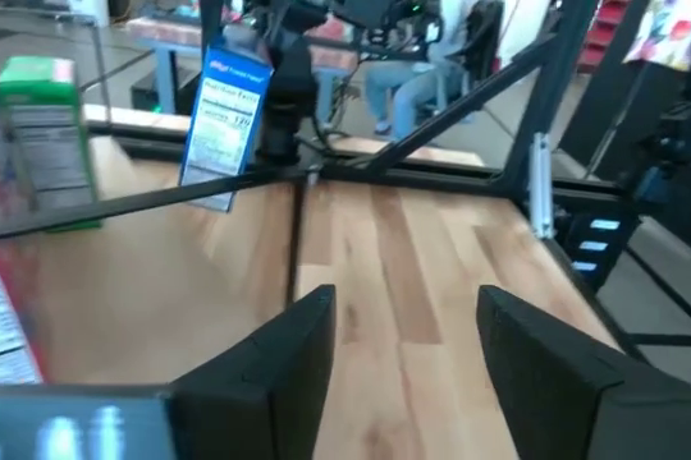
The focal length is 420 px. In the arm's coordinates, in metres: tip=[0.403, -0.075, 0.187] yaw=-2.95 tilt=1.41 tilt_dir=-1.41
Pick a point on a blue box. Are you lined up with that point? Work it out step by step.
Blue box: pixel (237, 70)
Spot straight below the gripper: below the picture
Gap right in the picture ≈ -0.111 m
Gap up in the picture ≈ 0.225 m
Picture right, in the arm's axes = (cos(yaw), sin(yaw)) = (cos(-2.95), sin(-2.95)) = (-0.982, -0.190)
Picture up, in the arm's axes = (-sin(yaw), cos(yaw)) = (0.190, -0.982)
Move = gap right × picture right + gap up × picture up = -0.111 × (-0.982, -0.190) + 0.225 × (0.190, -0.982) = (0.152, -0.200) m
Goal = tip + move = (0.403, -0.075) + (0.152, -0.200) = (0.555, -0.275) m
Length of the move = √(0.152² + (-0.200)²) = 0.251 m
Lined up (within 0.02 m)? 0.251 ≥ 0.02, so no
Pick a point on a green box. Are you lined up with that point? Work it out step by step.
Green box: pixel (35, 87)
Spot straight below the gripper: below the picture
Gap right in the picture ≈ -0.249 m
Gap up in the picture ≈ 0.214 m
Picture right, in the arm's axes = (cos(yaw), sin(yaw)) = (cos(-2.95), sin(-2.95)) = (-0.982, -0.190)
Picture up, in the arm's axes = (-sin(yaw), cos(yaw)) = (0.190, -0.982)
Move = gap right × picture right + gap up × picture up = -0.249 × (-0.982, -0.190) + 0.214 × (0.190, -0.982) = (0.285, -0.163) m
Goal = tip + move = (0.403, -0.075) + (0.285, -0.163) = (0.688, -0.238) m
Length of the move = √(0.285² + (-0.163)²) = 0.328 m
Lined up (within 0.02 m)? 0.328 ≥ 0.02, so no
